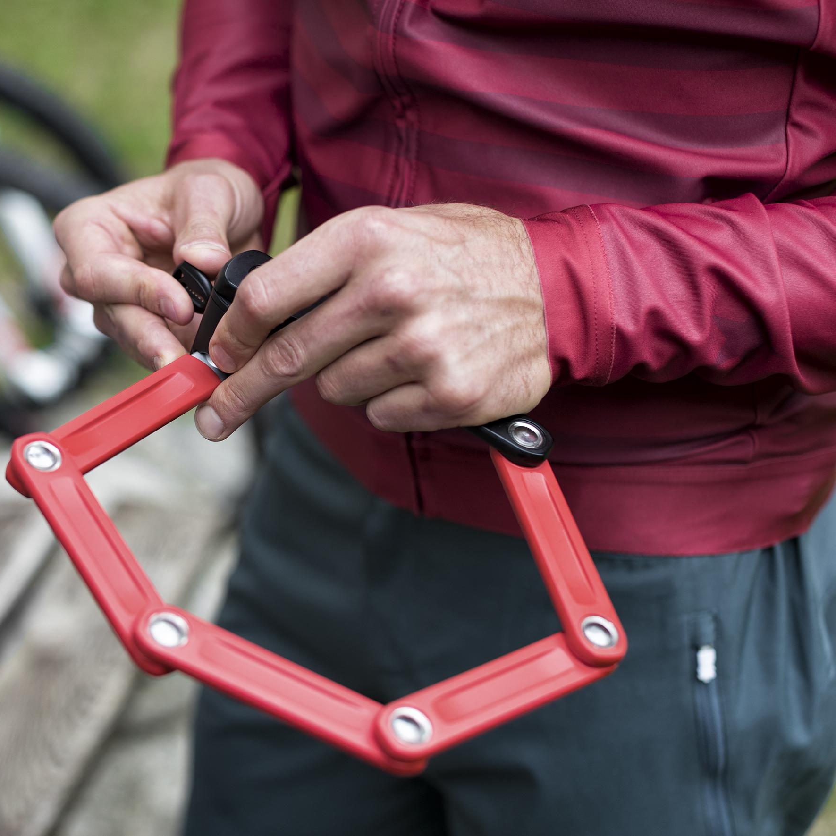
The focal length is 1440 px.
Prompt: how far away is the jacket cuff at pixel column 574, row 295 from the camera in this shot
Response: Somewhere near 833 millimetres.

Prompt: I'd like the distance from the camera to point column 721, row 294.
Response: Close to 836 millimetres.

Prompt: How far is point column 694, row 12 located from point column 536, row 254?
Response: Somewhere around 165 millimetres.

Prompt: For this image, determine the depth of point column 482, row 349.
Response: Depth: 823 millimetres.

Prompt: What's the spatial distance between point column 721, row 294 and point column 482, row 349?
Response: That's roughly 145 millimetres.

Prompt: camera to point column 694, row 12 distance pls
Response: The camera is 829 millimetres from point column 694, row 12.

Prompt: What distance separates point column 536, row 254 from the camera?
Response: 837 millimetres, roughly.

